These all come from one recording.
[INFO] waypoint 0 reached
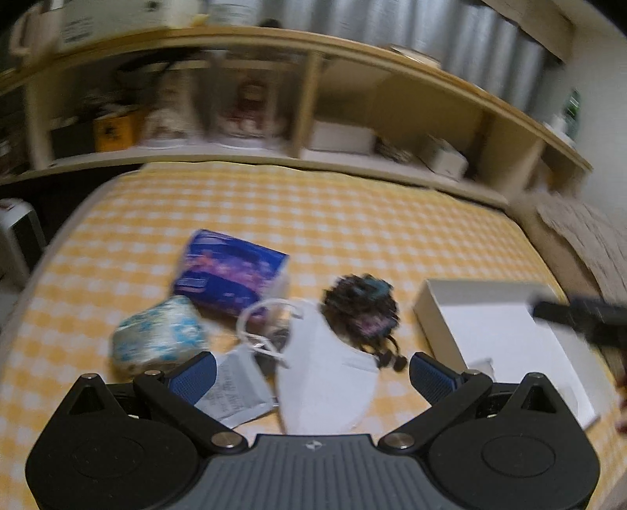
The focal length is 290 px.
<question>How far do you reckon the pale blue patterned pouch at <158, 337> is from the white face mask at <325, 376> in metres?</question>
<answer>0.164</answer>
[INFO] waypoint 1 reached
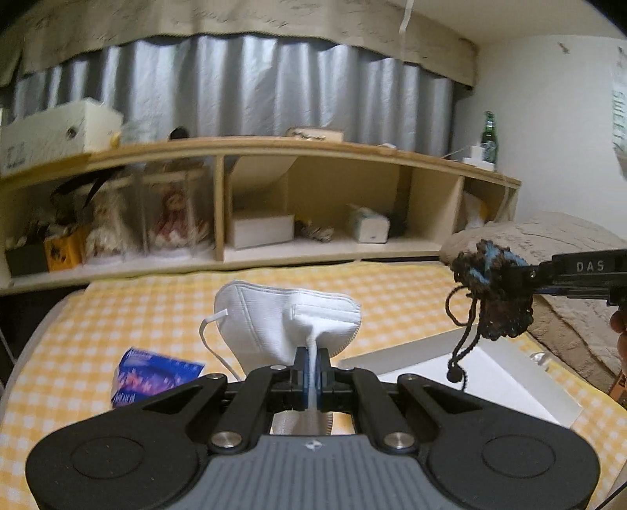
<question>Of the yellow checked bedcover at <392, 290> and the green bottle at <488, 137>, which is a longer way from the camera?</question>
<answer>green bottle</answer>
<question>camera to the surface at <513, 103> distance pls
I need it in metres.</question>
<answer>0.770</answer>
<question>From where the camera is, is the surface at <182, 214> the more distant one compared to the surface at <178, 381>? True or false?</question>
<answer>True</answer>
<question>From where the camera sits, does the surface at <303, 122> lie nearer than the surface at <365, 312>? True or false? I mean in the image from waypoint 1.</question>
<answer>False</answer>
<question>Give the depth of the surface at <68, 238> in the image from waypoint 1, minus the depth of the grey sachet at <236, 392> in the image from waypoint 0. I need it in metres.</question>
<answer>0.309</answer>
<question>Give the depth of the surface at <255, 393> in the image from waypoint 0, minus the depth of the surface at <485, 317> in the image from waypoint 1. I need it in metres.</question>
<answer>0.043</answer>
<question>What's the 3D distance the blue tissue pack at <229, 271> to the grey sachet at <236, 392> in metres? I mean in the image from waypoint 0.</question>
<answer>0.124</answer>
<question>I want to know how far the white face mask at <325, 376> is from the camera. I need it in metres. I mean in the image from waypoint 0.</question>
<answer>0.283</answer>
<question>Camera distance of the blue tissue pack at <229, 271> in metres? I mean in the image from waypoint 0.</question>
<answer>0.296</answer>
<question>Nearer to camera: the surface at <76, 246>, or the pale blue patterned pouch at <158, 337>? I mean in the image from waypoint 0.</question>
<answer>pale blue patterned pouch at <158, 337></answer>
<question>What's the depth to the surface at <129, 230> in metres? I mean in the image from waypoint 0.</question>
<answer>0.367</answer>
